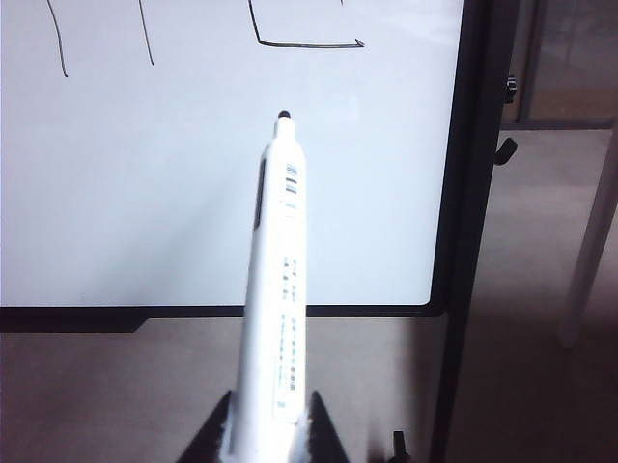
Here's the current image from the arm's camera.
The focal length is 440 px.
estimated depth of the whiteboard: 40.9 cm
